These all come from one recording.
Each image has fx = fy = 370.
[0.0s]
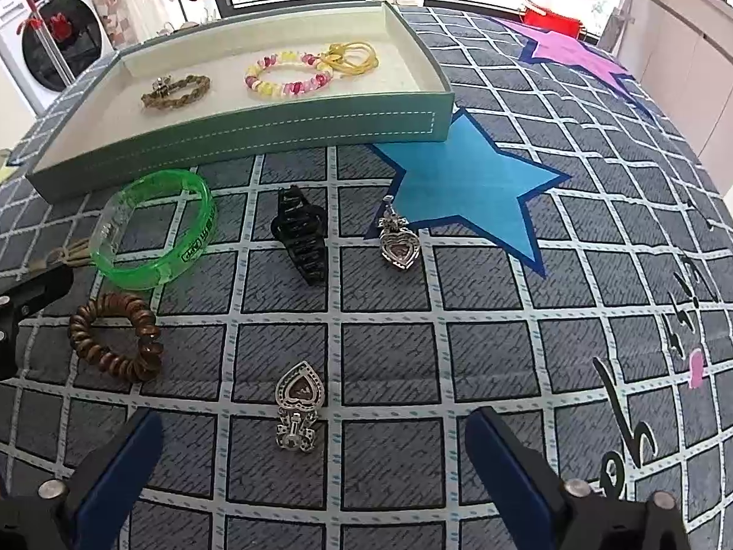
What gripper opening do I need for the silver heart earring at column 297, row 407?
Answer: 1.6 cm.
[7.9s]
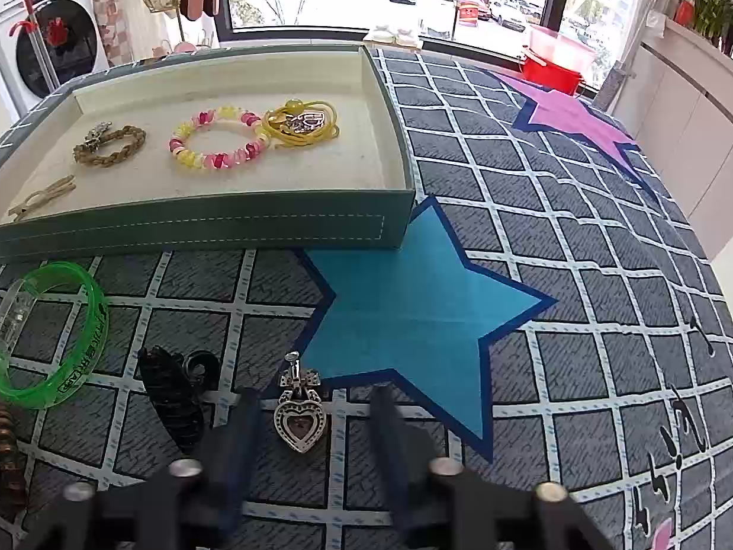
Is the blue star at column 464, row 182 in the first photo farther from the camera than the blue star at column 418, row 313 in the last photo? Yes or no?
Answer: Yes.
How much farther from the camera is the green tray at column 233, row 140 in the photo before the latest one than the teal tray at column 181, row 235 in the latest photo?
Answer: 3.3 cm.
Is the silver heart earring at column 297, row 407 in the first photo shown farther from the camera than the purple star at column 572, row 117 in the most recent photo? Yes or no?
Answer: No.
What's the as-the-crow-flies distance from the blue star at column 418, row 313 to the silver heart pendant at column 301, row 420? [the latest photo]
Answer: 6.6 cm.
